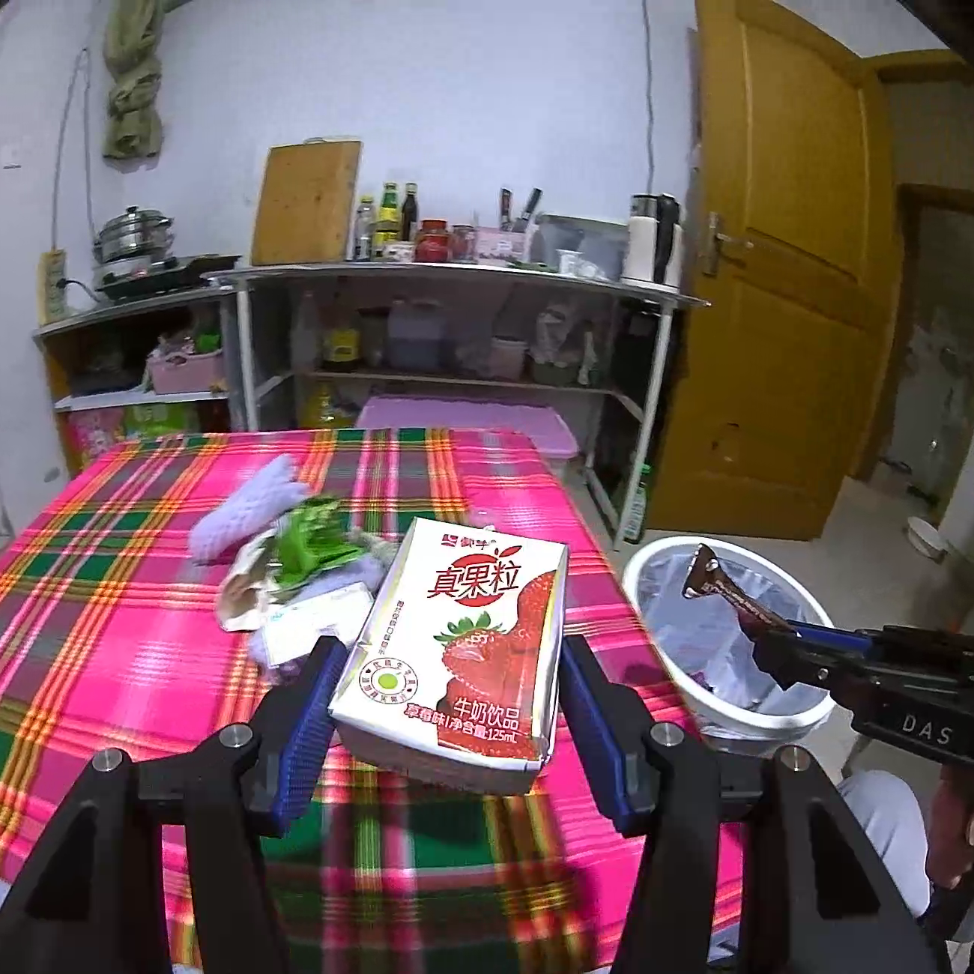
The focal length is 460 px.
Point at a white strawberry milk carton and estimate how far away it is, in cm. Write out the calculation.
Position in the image: (467, 645)
Endpoints: (359, 638), (557, 674)
Size in pixels = √((557 − 359)² + (674 − 638)²) = 201 px
Physical size ≈ 4.8 cm
Distance from the camera = focal length × physical size ÷ size in pixels = 460 × 4.8 ÷ 201 = 11.0 cm
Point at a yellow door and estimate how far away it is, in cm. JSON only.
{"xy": [781, 263], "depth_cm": 90.0}
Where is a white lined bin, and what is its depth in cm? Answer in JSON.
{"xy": [721, 720], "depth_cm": 26.5}
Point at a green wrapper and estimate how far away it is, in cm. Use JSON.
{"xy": [309, 544], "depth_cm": 28.8}
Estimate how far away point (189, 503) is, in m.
0.407
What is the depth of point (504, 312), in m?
1.348
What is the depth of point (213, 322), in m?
0.961
